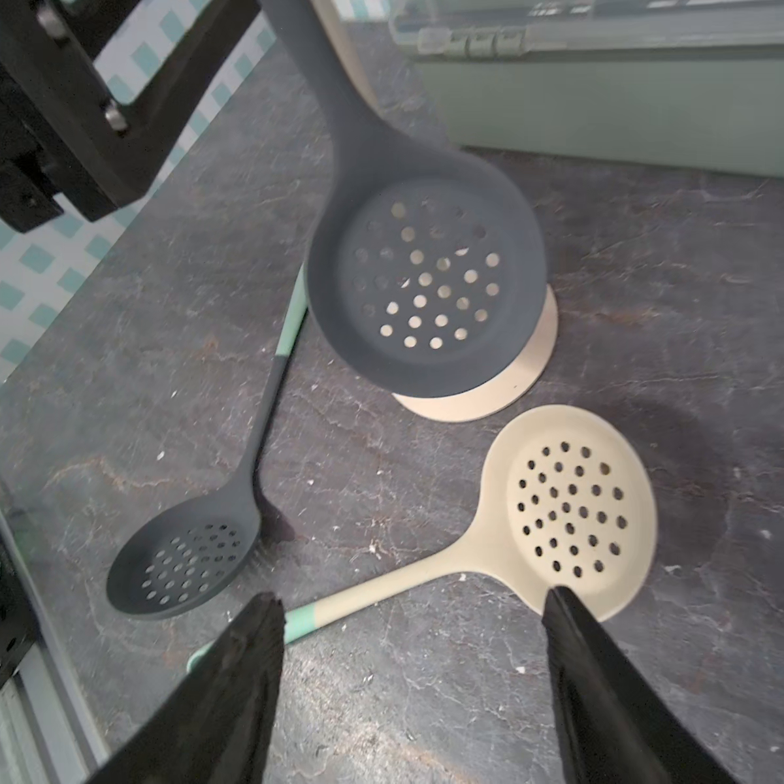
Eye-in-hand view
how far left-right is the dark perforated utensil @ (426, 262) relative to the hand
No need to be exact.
Right by 6 millimetres
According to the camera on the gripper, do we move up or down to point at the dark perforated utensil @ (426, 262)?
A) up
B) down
A)
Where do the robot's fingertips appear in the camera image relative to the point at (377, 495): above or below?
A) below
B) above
A)
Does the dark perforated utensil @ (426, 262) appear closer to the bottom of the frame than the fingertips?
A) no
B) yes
A)
